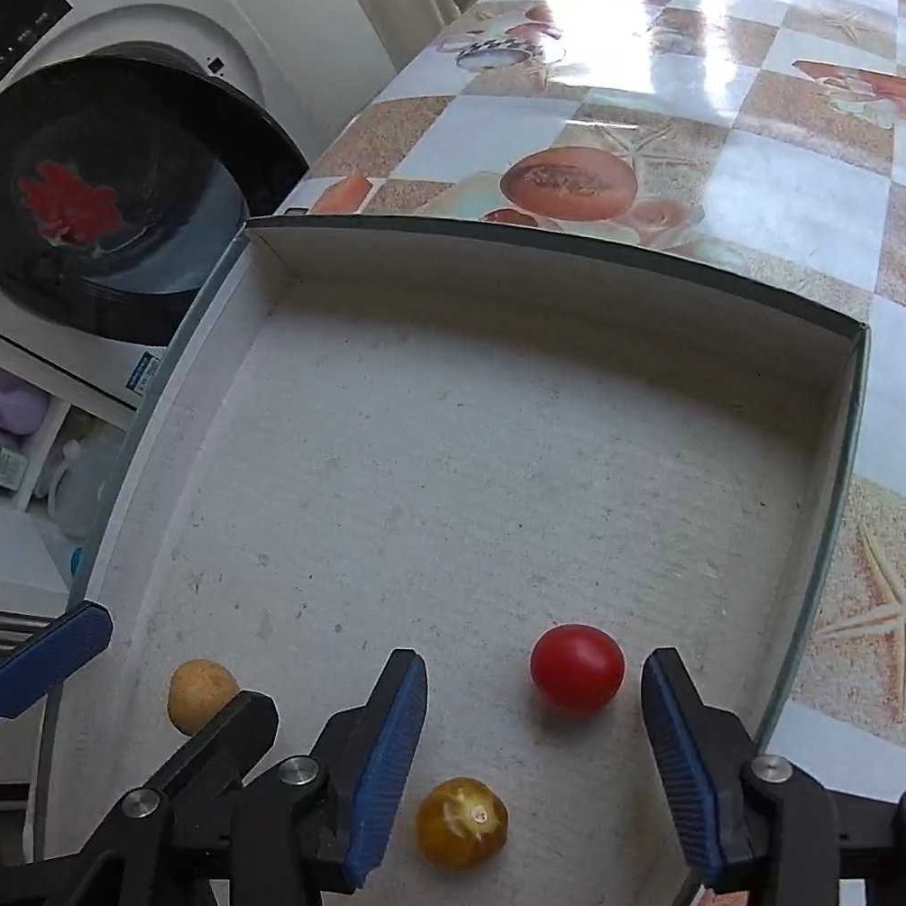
Look at the tan fruit at (x=202, y=683): is the red tomato at (x=578, y=663) to its left or its right in the photo? Answer: Right.
Is the red tomato at (x=578, y=663) narrow enough for the robot's fingers, which open to 0.9 cm? Answer yes or no. Answer: No.
